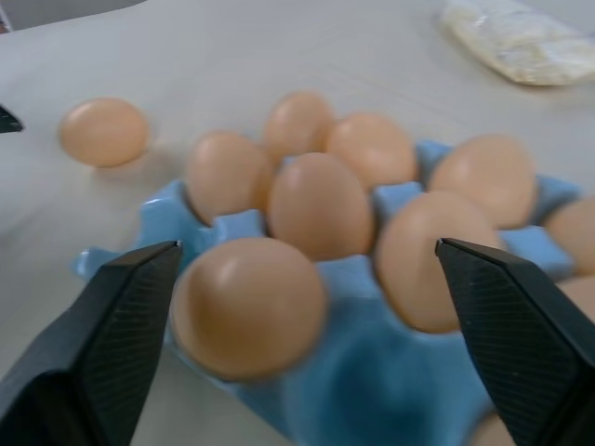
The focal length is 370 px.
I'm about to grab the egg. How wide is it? 1.5 inches.
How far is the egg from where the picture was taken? 3.5 inches.
